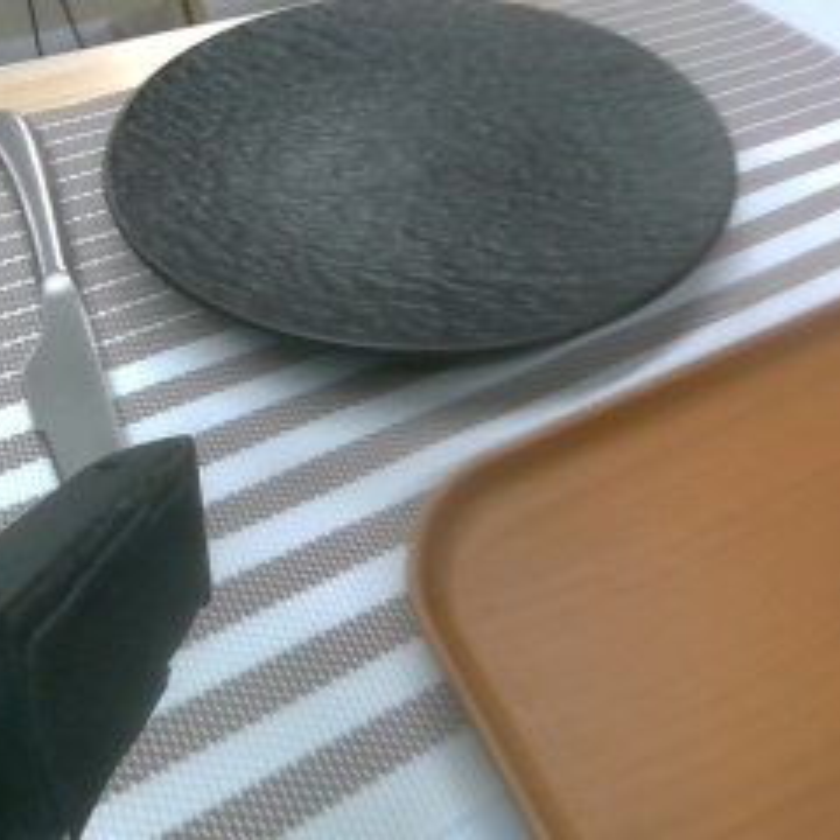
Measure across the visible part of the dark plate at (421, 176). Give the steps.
Actual span ≈ 20.0 cm
Edge pixels: (106, 176), (733, 176)
Span in the image = 733 − 106 = 627 px
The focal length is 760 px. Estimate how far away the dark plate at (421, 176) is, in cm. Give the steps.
Distance from the camera = focal length × actual span / span in the image = 760 × 20.0 / 627 = 24.2 cm
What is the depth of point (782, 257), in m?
0.26
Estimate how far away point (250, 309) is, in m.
0.20
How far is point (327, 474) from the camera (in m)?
0.20
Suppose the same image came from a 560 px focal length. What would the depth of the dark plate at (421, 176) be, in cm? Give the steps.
Distance from the camera = focal length × actual span / span in the image = 560 × 20.0 / 627 = 17.9 cm
